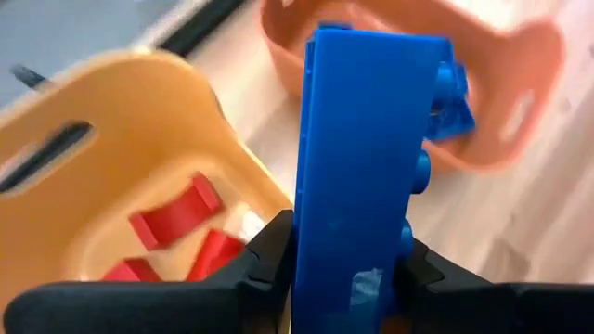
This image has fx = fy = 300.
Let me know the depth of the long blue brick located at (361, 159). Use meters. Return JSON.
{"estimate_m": 0.060}

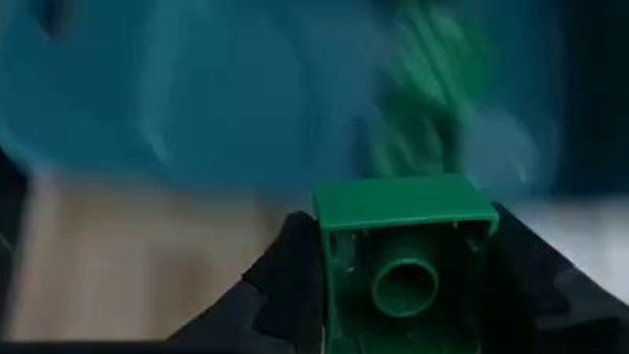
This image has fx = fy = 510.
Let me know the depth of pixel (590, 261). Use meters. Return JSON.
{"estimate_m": 0.194}

